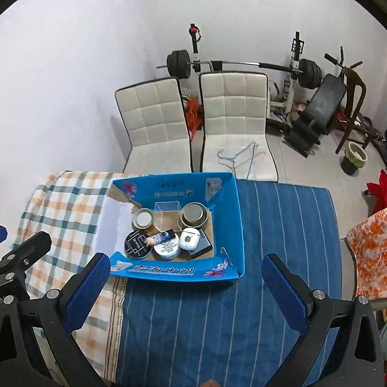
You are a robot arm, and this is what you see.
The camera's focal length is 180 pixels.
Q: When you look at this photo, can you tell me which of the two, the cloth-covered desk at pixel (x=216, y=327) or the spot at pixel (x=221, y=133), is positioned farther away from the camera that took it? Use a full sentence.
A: Checking the cloth-covered desk at pixel (x=216, y=327) against the spot at pixel (x=221, y=133), the farther from the camera turns out to be the spot at pixel (x=221, y=133).
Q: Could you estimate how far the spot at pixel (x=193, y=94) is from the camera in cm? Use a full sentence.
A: By my estimate, the spot at pixel (x=193, y=94) is 175.9 cm from the camera.
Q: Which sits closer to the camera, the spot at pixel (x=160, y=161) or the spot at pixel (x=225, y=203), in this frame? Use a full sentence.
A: Between the spot at pixel (x=160, y=161) and the spot at pixel (x=225, y=203), the one that comes first in depth is the spot at pixel (x=225, y=203).
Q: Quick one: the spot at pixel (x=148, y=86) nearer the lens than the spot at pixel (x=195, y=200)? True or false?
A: False
